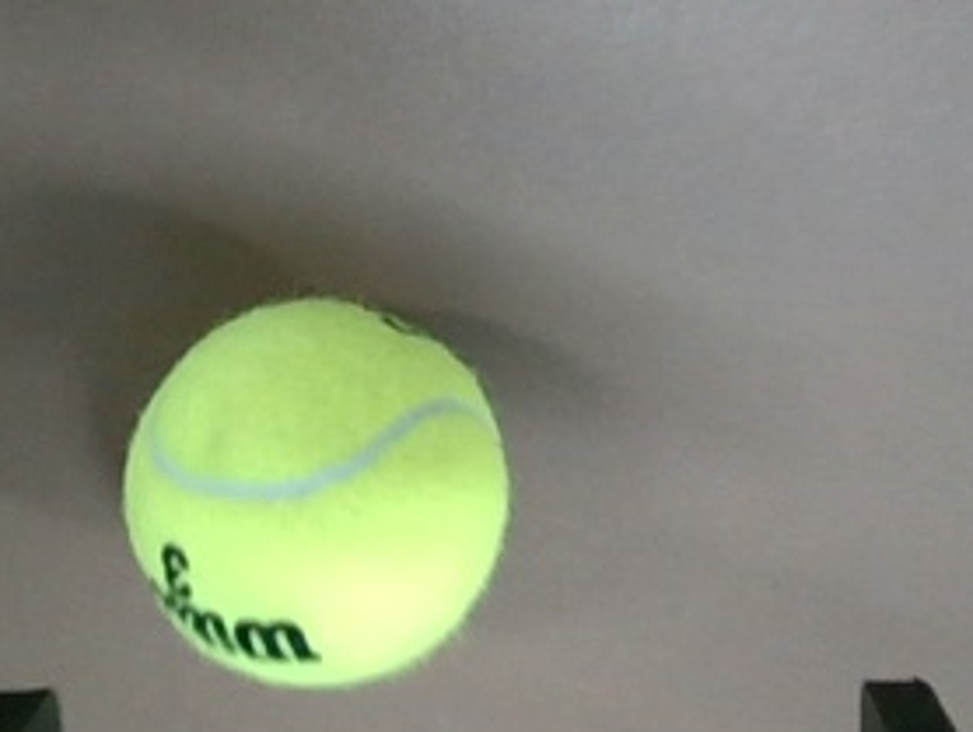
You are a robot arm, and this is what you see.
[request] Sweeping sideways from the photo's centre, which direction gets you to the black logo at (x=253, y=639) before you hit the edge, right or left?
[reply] left
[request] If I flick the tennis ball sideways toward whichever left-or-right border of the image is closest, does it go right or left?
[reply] left
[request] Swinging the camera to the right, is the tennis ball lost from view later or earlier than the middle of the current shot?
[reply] earlier
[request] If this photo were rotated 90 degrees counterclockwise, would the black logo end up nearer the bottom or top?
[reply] bottom
